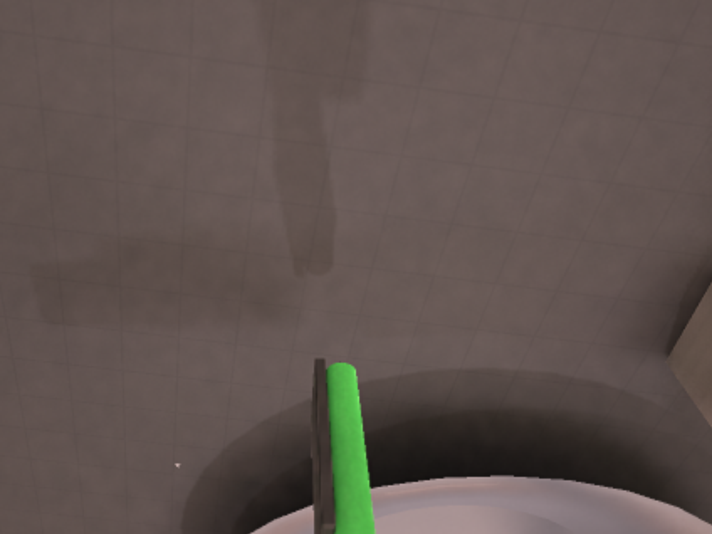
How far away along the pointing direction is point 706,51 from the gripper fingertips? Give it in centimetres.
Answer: roughly 2.3cm
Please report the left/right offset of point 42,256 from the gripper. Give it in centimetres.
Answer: 2.6cm to the left
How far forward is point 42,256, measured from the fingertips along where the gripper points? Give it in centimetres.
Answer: roughly 2.6cm
